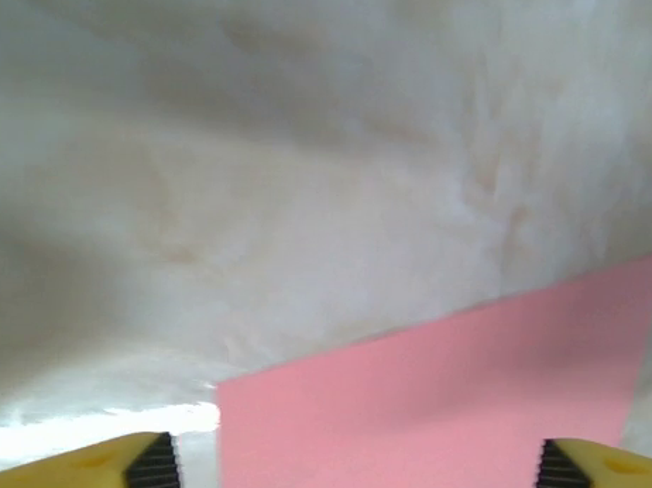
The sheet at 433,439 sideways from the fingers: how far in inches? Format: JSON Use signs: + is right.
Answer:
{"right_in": 1.0}
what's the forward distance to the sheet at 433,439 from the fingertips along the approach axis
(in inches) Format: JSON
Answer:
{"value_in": 2.6}
